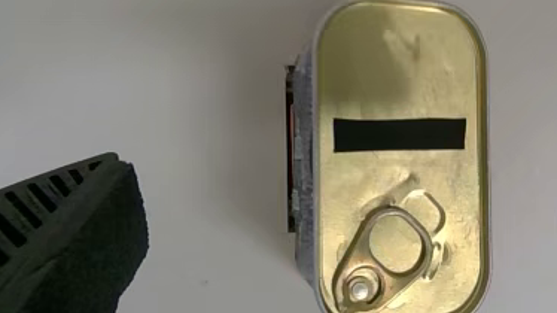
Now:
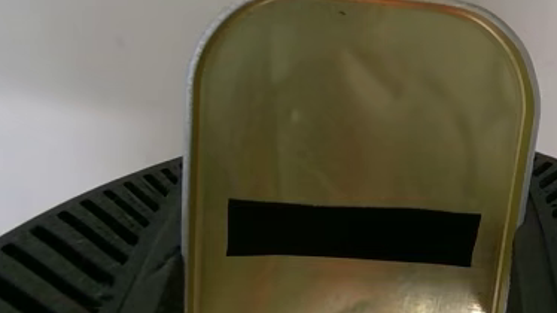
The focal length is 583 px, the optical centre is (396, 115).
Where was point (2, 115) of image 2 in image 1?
[88, 124]
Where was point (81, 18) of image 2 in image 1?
[158, 45]
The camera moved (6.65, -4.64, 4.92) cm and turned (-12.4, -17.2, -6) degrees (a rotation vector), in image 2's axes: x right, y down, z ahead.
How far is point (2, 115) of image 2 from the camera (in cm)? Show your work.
Same point in image 1: (88, 124)
Lens distortion: small
With the camera's turn undone = (88, 124) rotated by (12.4, 17.2, 6) degrees = (289, -20)
Parallax in x = 289 - 2 = 287 px
Pixels from centre = 289 - 396 = -107 px
Depth = (focal length * move right - pixels from centre * move ahead) / parallax = (583 * 6.65 - (-107) * 4.92) / 287 = (3876.95 - (-526.44)) / 287 = 4403.39 / 287 = 15.3 cm
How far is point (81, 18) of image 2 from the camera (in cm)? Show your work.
Same point in image 1: (158, 45)
Lens distortion: small
With the camera's turn undone = (158, 45) rotated by (12.4, 17.2, 6) degrees = (353, -95)
Parallax in x = 353 - 81 = 272 px
Pixels from centre = 353 - 396 = -43 px
Depth = (focal length * move right - pixels from centre * move ahead) / parallax = (583 * 6.65 - (-43) * 4.92) / 272 = (3876.95 - (-211.56)) / 272 = 4088.51 / 272 = 15.0 cm
